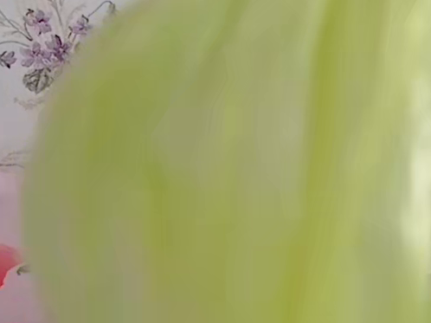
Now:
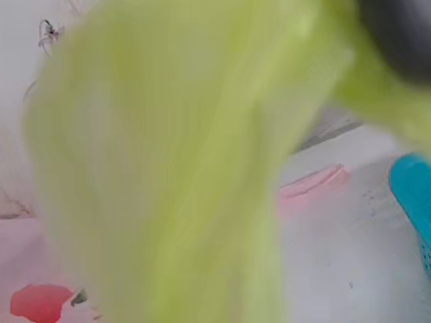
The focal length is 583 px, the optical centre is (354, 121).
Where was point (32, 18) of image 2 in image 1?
out of view
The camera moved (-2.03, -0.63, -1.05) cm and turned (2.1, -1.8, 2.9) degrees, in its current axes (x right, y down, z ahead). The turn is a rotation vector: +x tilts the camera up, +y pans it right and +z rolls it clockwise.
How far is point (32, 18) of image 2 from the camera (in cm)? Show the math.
Same point in image 1: out of view, so can't triangulate
Depth ≈ 48.2 cm
